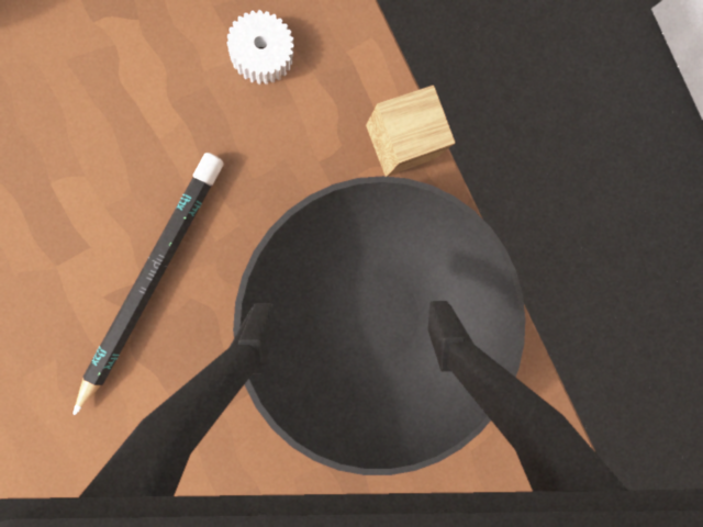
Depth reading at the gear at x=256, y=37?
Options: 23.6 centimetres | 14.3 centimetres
23.6 centimetres
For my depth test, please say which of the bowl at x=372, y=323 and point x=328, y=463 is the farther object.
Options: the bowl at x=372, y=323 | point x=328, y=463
the bowl at x=372, y=323
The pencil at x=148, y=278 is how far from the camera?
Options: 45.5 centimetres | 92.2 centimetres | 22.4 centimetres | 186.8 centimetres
22.4 centimetres
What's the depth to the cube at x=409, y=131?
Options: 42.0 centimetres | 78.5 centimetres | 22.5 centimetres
22.5 centimetres
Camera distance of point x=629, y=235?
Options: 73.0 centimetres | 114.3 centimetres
114.3 centimetres
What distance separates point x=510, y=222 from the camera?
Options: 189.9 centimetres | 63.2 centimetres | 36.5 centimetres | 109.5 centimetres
109.5 centimetres
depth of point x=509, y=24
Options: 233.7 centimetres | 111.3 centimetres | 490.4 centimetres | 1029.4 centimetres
111.3 centimetres
